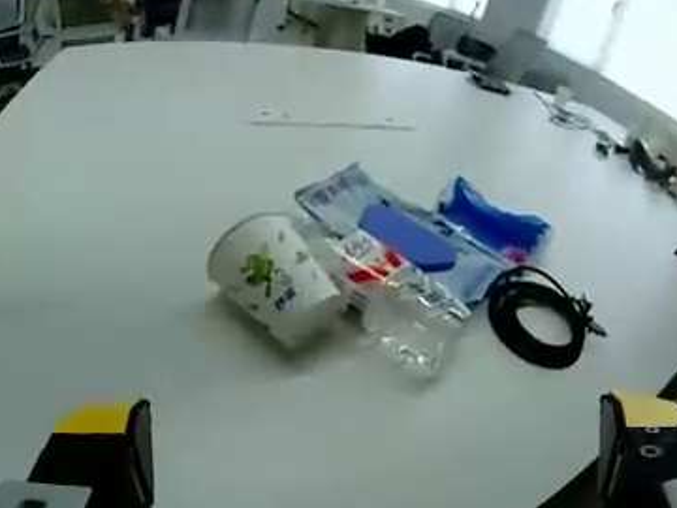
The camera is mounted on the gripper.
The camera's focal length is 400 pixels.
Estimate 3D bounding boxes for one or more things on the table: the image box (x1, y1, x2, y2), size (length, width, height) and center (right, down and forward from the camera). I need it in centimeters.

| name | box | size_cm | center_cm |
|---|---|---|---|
| white paper cup | [207, 214, 344, 348] | [8.5, 5.5, 6.6] | [-4.6, 2.9, 27.5] |

